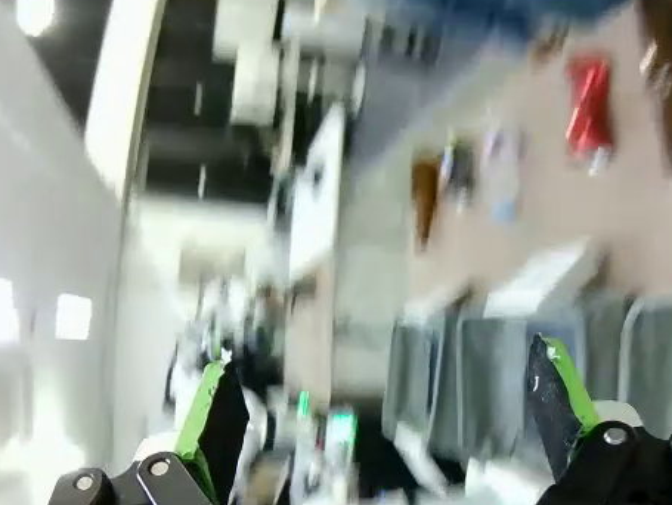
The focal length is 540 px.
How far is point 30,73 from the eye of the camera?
110.52 inches

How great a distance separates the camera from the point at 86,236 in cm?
420.3

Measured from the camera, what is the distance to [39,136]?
10.079 ft

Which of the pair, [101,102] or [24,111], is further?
[101,102]

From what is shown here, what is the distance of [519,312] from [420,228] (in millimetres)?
538

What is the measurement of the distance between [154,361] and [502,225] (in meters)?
5.392

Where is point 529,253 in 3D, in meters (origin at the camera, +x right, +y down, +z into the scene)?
(0.282, 0.002, 0.752)

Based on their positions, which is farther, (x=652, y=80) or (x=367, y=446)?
(x=367, y=446)

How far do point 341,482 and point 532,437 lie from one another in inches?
55.81

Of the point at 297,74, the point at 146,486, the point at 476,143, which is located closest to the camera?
the point at 146,486

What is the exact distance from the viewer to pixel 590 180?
24.33 inches

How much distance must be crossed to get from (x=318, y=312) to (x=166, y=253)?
4050 mm

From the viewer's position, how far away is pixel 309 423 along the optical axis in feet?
7.078

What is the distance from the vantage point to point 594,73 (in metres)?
0.574

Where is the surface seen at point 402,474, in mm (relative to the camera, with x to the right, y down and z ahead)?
(270, 931, 2110)

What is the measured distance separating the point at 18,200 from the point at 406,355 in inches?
109.27

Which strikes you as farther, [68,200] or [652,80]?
[68,200]

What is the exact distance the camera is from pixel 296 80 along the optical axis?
4.938m

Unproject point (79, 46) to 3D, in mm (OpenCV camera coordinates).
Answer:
(-2949, -2307, 5332)

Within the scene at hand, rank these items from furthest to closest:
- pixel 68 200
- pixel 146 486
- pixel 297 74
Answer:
pixel 297 74 → pixel 68 200 → pixel 146 486

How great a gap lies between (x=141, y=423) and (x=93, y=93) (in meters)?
3.678

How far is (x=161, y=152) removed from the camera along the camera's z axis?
5842 mm

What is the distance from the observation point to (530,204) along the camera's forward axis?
752mm
